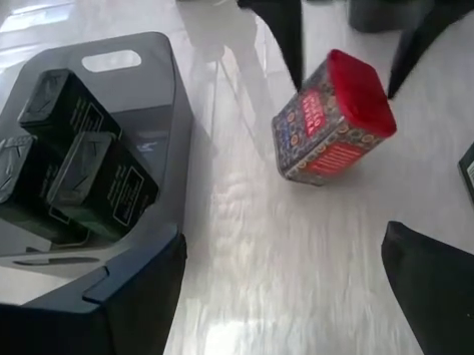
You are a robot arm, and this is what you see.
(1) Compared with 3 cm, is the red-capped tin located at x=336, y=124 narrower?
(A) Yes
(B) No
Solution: (B) No
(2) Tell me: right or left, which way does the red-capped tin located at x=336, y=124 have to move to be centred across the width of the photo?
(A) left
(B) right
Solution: (A) left
